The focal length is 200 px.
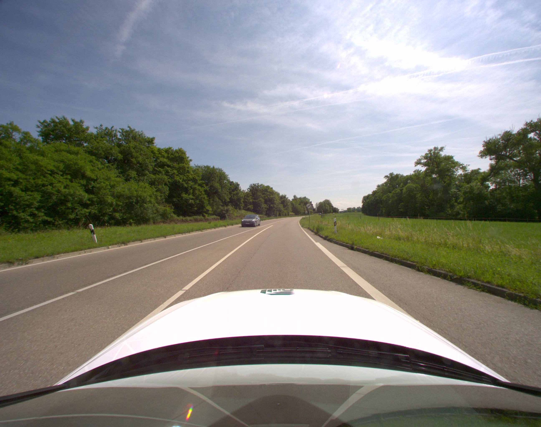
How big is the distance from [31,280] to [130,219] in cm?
1659

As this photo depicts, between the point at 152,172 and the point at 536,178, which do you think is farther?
the point at 536,178

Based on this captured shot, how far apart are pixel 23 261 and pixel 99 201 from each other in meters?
11.7

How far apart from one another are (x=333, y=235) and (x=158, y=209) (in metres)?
20.1

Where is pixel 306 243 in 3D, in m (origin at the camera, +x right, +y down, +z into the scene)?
(1.66, 1.59, 10.46)

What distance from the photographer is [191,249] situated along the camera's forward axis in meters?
9.04

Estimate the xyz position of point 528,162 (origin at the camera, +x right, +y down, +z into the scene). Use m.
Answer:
(75.22, -14.57, 59.76)

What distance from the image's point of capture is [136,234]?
12.8m

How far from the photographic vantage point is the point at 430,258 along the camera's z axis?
5.39 meters

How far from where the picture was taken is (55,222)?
13387mm

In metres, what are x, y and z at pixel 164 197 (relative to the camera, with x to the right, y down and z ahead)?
(-13.76, -1.78, 25.38)

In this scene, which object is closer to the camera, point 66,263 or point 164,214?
point 66,263

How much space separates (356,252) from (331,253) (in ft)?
3.43

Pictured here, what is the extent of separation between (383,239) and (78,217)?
65.5 feet

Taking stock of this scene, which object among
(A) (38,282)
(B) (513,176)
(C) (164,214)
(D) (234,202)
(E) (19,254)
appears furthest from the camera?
(B) (513,176)

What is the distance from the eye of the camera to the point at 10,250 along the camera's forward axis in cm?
727

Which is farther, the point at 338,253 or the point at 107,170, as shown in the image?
the point at 107,170

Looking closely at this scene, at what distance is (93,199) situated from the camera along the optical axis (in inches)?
607

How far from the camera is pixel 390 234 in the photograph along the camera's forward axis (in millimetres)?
9567

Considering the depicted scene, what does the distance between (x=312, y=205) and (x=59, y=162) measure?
23.5m

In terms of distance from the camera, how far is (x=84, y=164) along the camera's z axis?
15777 millimetres

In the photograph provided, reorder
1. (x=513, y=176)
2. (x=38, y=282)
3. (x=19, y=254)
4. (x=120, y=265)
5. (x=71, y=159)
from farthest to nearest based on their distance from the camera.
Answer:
(x=513, y=176), (x=71, y=159), (x=19, y=254), (x=120, y=265), (x=38, y=282)

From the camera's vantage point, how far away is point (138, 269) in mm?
5793
